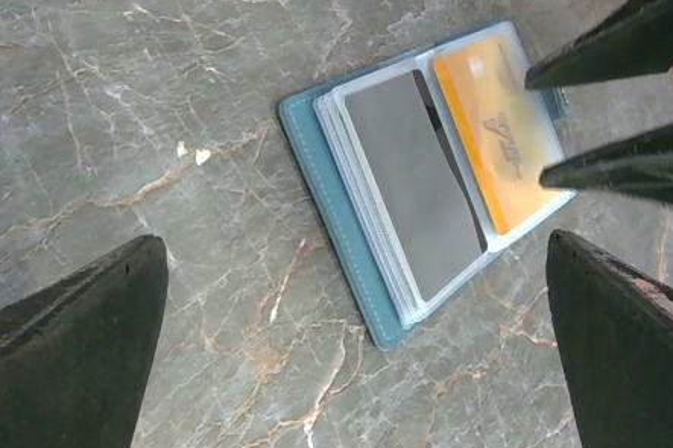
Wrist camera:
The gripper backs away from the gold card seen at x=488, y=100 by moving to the left.
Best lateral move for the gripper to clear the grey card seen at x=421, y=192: left.
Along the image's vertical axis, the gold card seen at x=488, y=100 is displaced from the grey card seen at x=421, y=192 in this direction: up.
